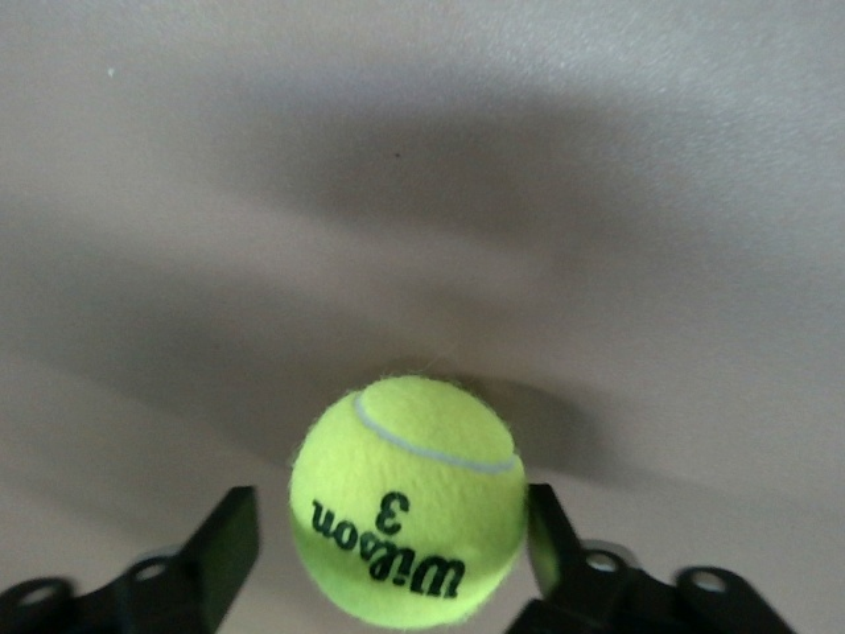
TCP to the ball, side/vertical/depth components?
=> 0.7 cm right / 2.6 cm up / 4.4 cm back
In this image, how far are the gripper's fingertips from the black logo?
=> 4.8 cm
